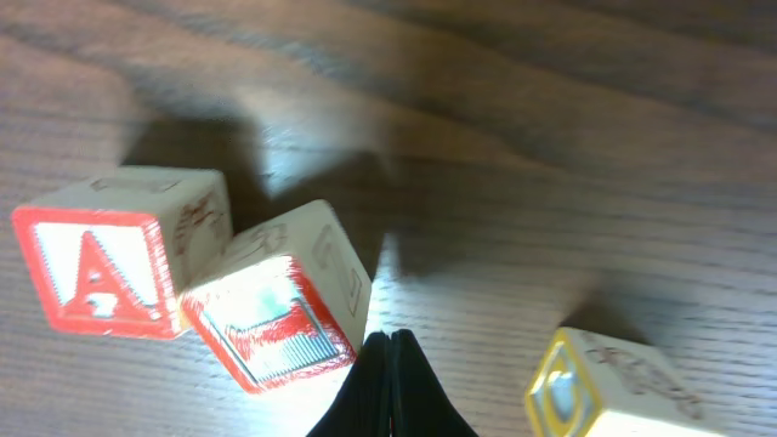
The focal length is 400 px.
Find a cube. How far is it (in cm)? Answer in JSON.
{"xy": [276, 304], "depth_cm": 8.2}
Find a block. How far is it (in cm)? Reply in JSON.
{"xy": [119, 236], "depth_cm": 7.7}
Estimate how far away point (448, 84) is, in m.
0.091
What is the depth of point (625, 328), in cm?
11.4
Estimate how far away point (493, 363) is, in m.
0.121
